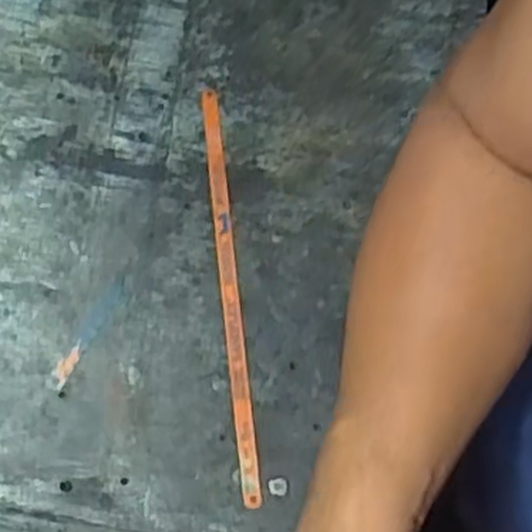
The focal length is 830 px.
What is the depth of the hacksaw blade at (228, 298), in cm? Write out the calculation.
Edge pixels: (207, 86), (252, 509)
Actual size ≈ 30.4 cm
Size in the image = sqrt((252 - 207)^2 + (509 - 86)^2) = 425 px
Depth = focal length * actual size / size in the image = 830 * 30.4 / 425 = 59.4 cm
